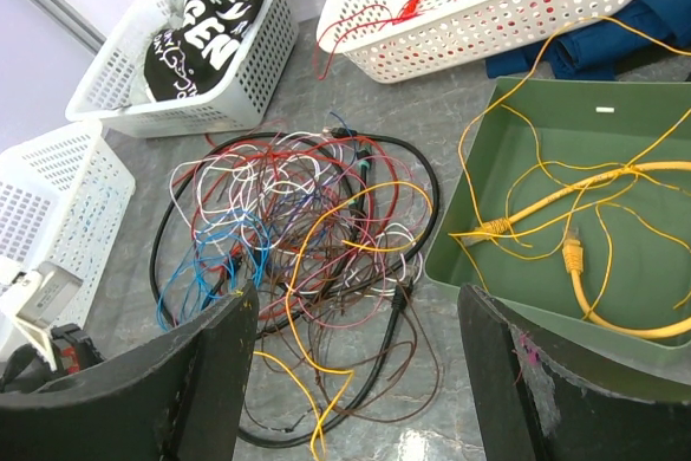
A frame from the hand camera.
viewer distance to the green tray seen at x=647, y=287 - 342 mm
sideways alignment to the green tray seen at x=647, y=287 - Right by 215 mm
